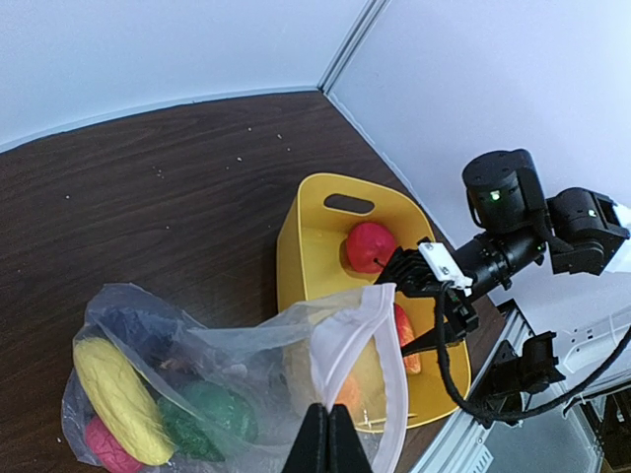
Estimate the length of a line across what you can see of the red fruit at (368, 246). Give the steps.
Physical size ~ 7.7 cm
Endpoints: (354, 268), (382, 226)
Size in pixels = sqrt((382 - 354)**2 + (268 - 226)**2) = 50 px
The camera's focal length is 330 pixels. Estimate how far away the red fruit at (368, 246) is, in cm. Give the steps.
Distance = focal length * physical size / size in pixels = 330 * 7.7 / 50 = 50.8 cm
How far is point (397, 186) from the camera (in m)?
0.69
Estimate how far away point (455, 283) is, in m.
0.26
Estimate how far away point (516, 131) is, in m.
0.54
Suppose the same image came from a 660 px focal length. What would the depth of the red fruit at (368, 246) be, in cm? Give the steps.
Distance = focal length * physical size / size in pixels = 660 * 7.7 / 50 = 101.6 cm
